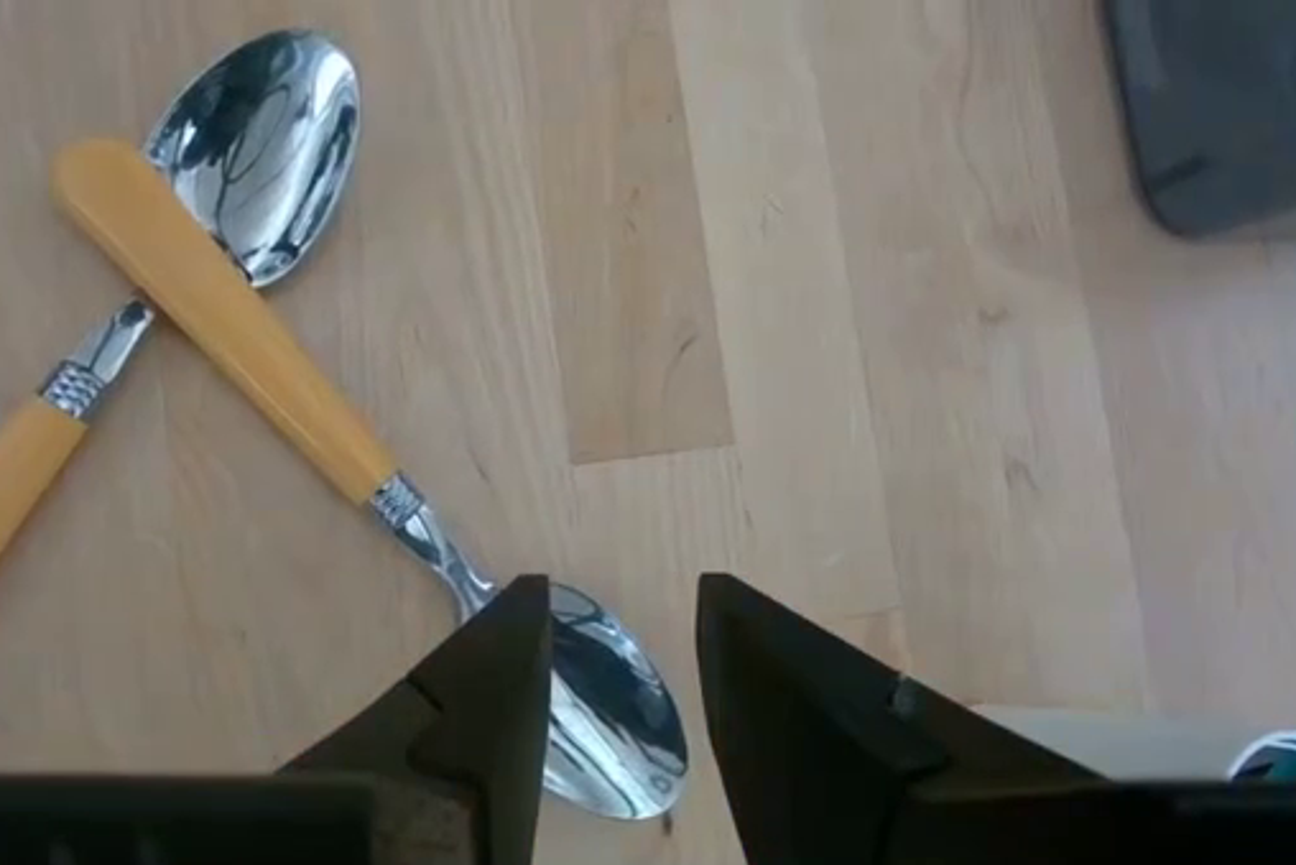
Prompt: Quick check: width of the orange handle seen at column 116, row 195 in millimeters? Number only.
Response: 16

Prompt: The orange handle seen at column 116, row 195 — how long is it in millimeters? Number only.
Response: 96

